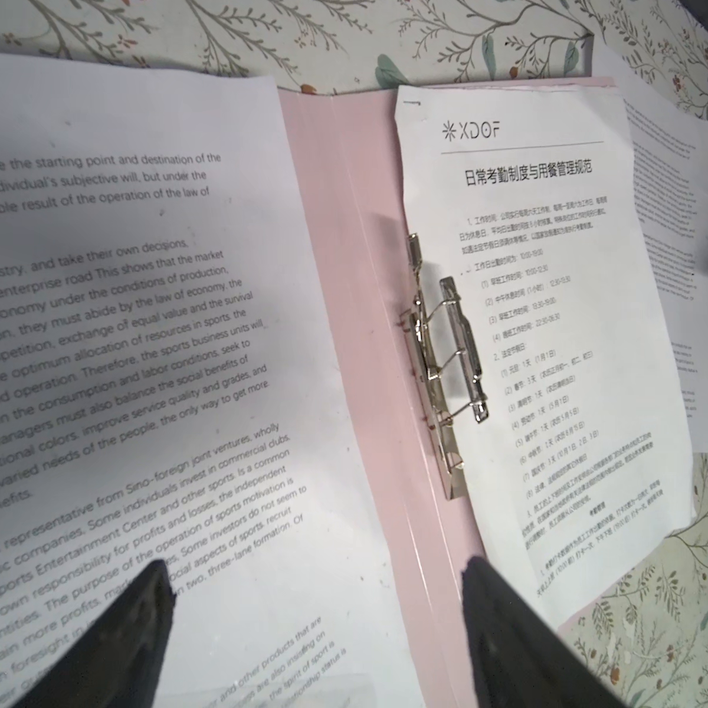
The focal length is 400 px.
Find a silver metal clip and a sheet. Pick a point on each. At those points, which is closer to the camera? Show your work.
Silver metal clip: at (415, 318), depth ≈ 19.7 cm
Sheet: at (521, 217), depth ≈ 24.0 cm
Comparison: 19.7 < 24.0
Closer: silver metal clip
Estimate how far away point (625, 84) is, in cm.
32.8
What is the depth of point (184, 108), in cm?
15.7
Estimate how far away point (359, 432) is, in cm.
18.4
